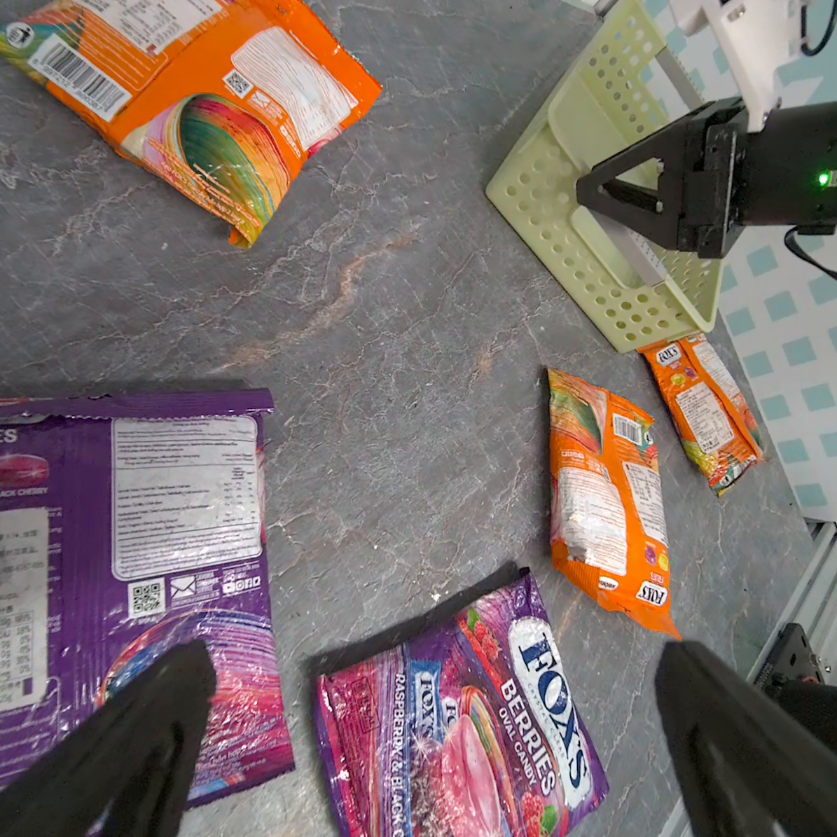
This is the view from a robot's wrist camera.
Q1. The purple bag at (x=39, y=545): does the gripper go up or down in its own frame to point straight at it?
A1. Down.

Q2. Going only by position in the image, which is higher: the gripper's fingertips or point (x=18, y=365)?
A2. Point (x=18, y=365).

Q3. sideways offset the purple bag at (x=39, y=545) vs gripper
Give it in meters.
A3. 0.136 m to the left.

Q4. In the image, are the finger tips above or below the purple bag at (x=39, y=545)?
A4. Below.

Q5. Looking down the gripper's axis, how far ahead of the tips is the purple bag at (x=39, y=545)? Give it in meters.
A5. About 0.065 m.

